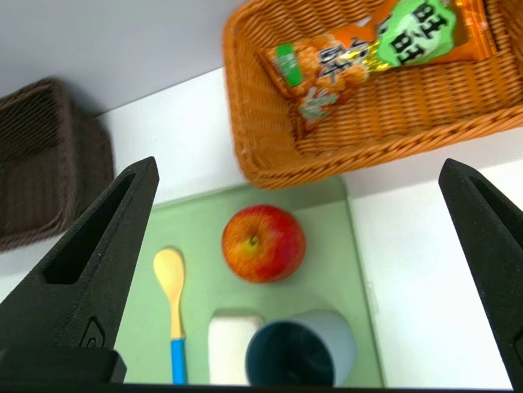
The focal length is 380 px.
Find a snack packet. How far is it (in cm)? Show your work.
Location: (427, 27)
Edges: (278, 87), (482, 4)
Apparent span = sqrt((482 - 278)^2 + (87 - 4)^2) = 220 px
True span ≈ 19.6 cm
Distance = focal length * true span / apparent span = 380 * 19.6 / 220 = 33.9 cm
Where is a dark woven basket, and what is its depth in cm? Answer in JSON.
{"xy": [17, 161], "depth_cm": 60.0}
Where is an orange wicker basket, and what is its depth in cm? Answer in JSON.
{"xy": [424, 108], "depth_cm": 36.6}
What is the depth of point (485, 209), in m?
0.092
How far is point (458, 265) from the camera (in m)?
0.337
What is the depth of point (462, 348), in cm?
32.3
